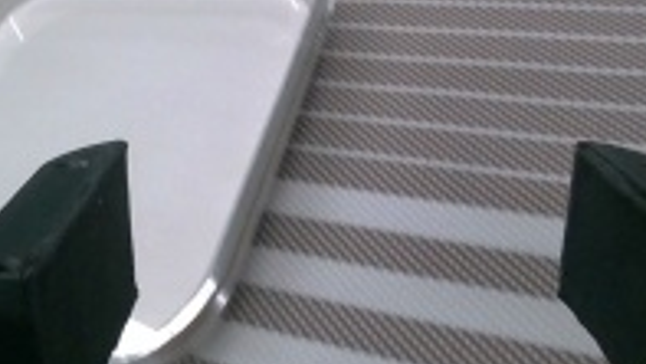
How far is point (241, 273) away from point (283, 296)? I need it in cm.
roughly 1.5 centimetres
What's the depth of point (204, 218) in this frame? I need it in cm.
It's 21.2 centimetres away.
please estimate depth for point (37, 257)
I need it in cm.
7.0 centimetres from the camera.
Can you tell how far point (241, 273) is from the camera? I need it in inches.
Its depth is about 7.8 inches.
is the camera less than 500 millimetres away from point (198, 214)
Yep
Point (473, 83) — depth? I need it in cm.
Close to 21.6 centimetres.
